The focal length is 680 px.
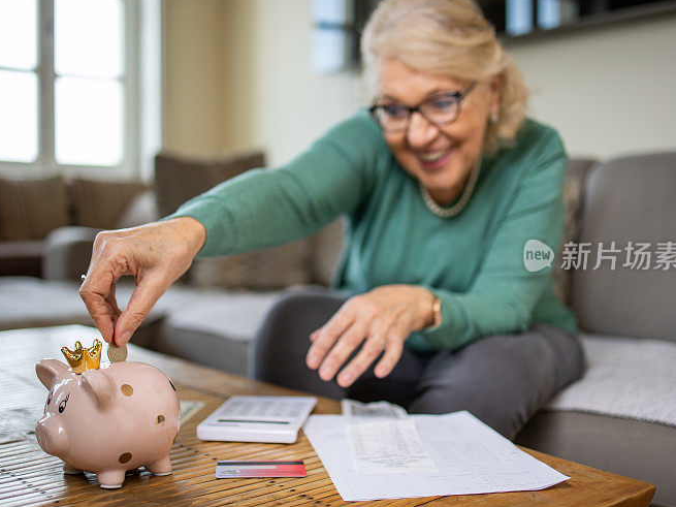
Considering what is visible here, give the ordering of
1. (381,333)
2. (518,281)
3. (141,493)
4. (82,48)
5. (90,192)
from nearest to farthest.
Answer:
(141,493), (381,333), (518,281), (82,48), (90,192)

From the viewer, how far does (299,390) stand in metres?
1.00

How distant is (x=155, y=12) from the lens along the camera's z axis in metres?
2.40

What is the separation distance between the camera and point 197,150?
3673 millimetres

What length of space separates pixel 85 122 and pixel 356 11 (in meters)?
1.51

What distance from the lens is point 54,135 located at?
120 cm

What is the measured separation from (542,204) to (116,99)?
1.30 m

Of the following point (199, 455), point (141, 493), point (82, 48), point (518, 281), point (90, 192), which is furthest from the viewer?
point (90, 192)

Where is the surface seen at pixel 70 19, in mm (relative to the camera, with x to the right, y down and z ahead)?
(-461, -404, 1180)

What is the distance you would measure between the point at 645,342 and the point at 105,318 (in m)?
1.05

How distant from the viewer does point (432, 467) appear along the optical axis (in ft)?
1.95

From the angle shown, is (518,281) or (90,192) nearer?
(518,281)

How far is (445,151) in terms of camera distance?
1080 millimetres

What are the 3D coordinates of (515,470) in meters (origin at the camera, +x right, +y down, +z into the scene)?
(0.15, 0.19, 0.59)

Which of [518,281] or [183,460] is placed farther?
[518,281]

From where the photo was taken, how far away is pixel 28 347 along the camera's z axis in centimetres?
113

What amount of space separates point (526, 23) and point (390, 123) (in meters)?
1.18

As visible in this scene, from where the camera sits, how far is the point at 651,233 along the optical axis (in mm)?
1336

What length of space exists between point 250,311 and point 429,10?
92cm

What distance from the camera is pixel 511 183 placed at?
43.7 inches

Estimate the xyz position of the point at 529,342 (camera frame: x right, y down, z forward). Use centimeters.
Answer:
(27, 12, 95)

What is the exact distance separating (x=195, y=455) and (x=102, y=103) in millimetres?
1237

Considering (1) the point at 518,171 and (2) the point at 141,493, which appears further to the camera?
(1) the point at 518,171
